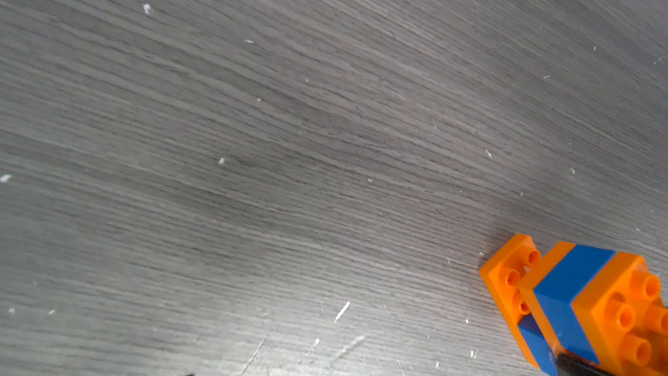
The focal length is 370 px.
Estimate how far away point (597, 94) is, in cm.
22.2
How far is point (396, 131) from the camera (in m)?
0.175
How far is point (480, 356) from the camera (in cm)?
19.6
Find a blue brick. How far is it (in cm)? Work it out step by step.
Position in the image: (565, 282)
Opposite edges: (563, 345), (579, 245)
Apparent size = √((579 - 563)² + (345 - 245)²) = 101 px
Real size ≈ 4.1 cm
Depth = focal length · real size / apparent size = 370 · 4.1 / 101 = 15.0 cm
